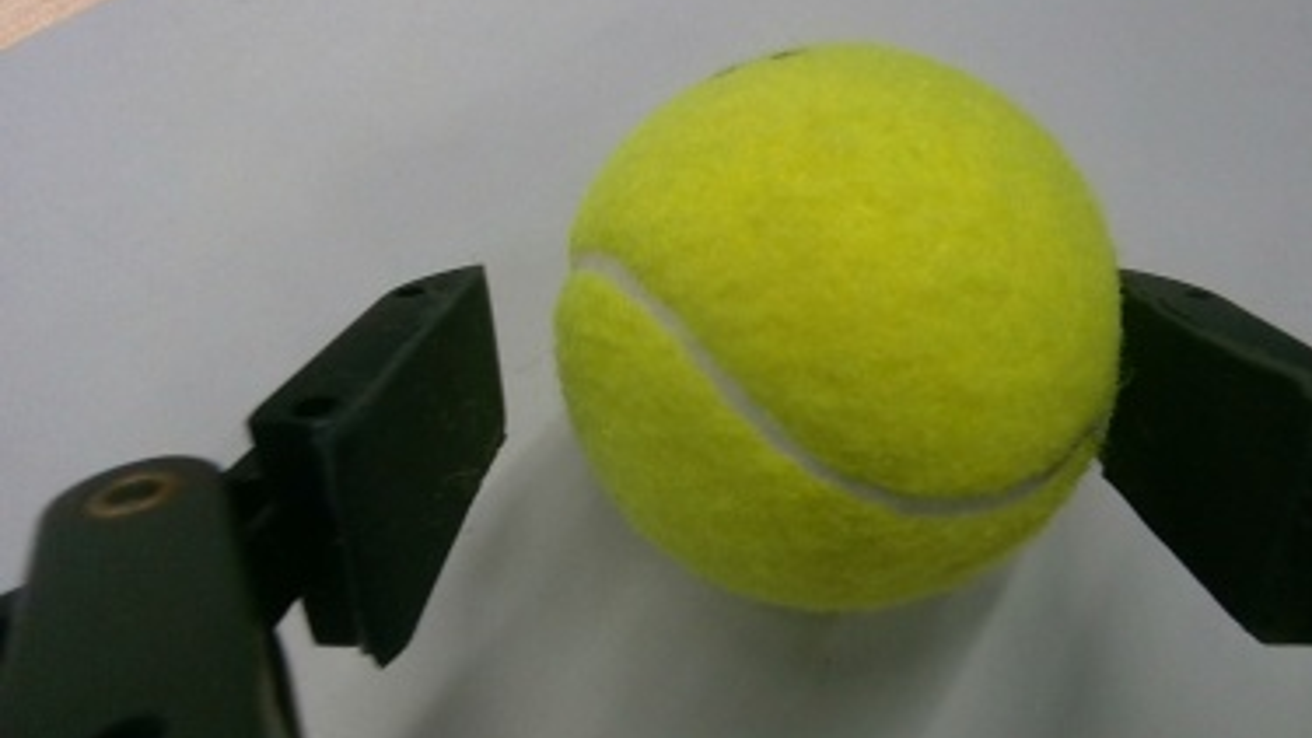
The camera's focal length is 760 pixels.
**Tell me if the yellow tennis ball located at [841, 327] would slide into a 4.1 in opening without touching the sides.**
Yes

